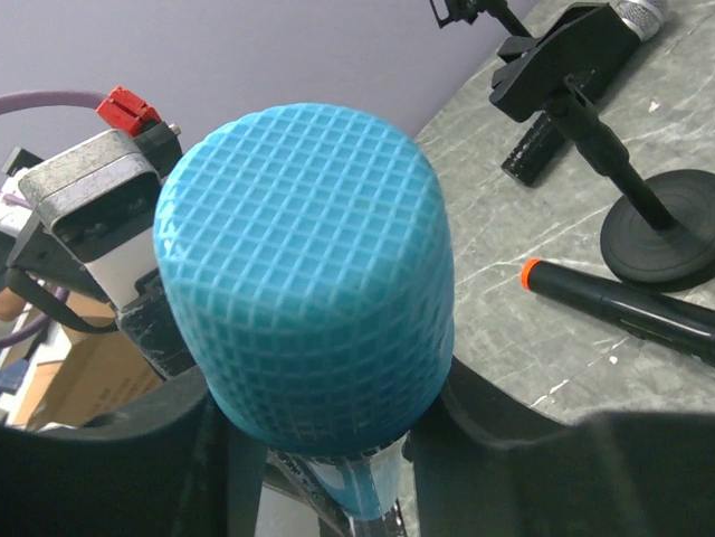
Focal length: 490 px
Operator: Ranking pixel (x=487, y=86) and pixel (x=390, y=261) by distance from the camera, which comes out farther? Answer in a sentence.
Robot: Pixel (x=487, y=86) is the more distant one.
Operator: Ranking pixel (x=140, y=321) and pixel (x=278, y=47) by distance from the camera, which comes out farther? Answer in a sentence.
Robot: Pixel (x=278, y=47) is the more distant one.
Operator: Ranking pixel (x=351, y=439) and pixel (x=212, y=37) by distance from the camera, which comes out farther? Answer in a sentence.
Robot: Pixel (x=212, y=37) is the more distant one.
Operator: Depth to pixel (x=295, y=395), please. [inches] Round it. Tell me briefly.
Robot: 3 inches from the camera.
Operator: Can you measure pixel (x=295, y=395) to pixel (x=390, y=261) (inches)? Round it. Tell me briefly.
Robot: Somewhere around 1 inch.
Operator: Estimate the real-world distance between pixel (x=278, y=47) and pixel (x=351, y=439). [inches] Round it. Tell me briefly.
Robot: Roughly 29 inches.
